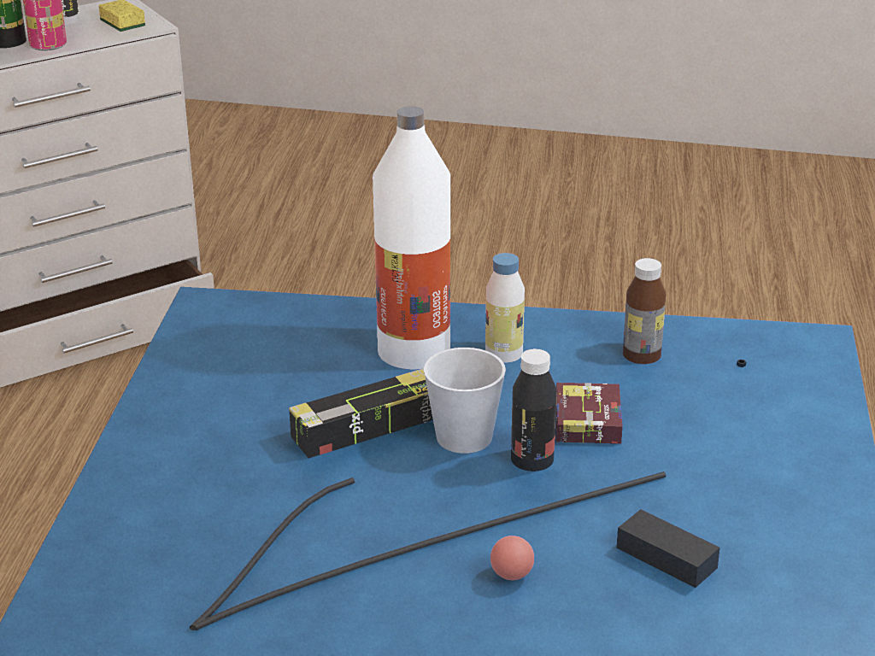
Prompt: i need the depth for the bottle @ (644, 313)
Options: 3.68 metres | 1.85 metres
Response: 1.85 metres

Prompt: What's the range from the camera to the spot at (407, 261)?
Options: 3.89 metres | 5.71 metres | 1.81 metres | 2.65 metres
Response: 1.81 metres

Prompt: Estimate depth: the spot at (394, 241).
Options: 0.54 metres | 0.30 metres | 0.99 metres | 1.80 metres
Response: 1.80 metres

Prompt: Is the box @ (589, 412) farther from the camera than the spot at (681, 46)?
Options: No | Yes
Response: No

